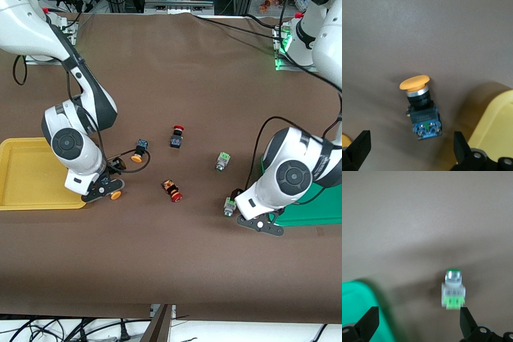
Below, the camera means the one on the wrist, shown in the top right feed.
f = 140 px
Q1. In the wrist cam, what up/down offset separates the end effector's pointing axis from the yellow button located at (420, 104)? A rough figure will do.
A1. 32mm up

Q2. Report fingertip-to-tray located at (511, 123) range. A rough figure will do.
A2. ~141mm

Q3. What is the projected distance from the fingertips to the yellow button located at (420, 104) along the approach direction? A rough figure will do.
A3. ~12mm

